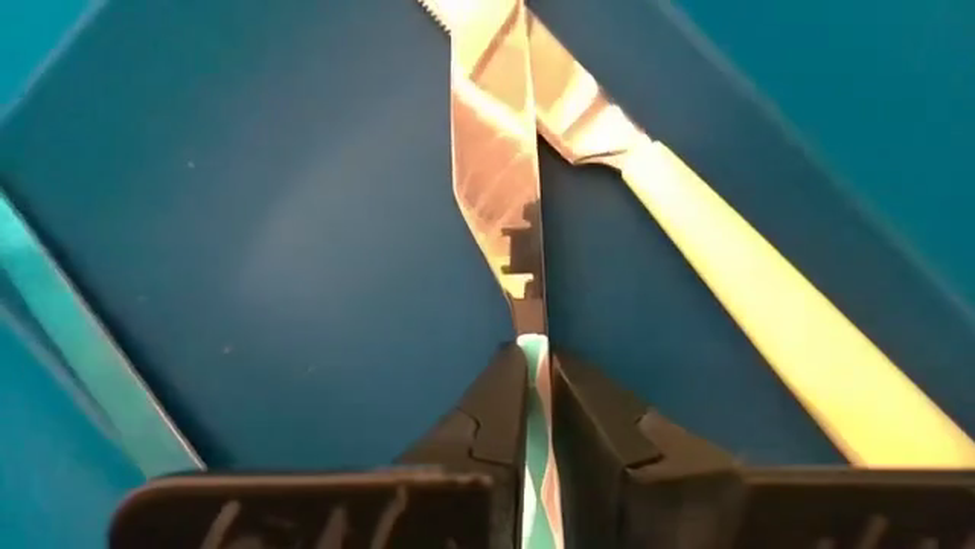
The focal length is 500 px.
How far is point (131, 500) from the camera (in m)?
0.035
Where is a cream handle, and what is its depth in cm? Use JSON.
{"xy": [888, 427], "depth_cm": 9.5}
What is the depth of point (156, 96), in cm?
11.0
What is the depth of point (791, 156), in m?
0.096
